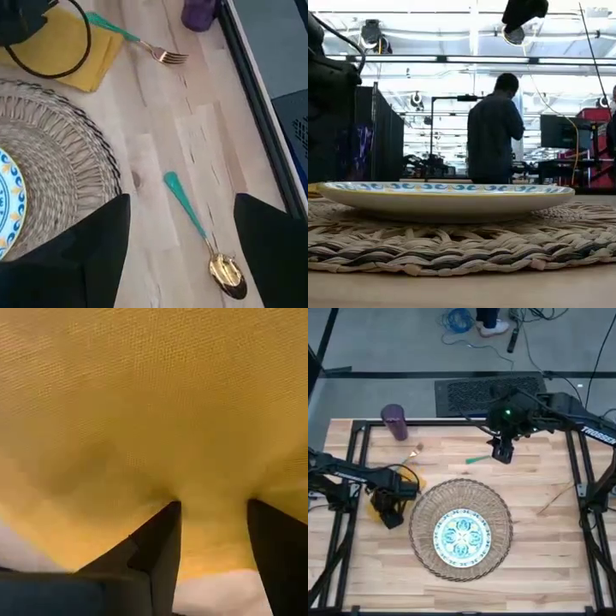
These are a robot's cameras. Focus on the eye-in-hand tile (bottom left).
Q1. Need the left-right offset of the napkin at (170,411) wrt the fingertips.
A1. About 0.6 inches left, I think.

